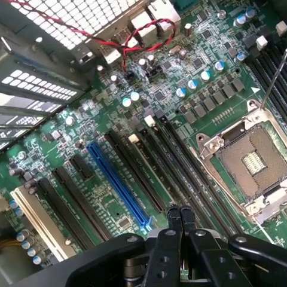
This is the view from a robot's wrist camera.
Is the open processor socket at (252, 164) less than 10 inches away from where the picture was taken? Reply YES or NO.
YES
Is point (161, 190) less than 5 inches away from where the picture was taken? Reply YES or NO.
NO
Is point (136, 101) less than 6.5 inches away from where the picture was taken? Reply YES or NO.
NO
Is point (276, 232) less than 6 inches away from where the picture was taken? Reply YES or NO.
NO
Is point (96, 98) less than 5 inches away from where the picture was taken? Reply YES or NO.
NO
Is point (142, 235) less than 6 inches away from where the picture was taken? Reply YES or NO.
NO
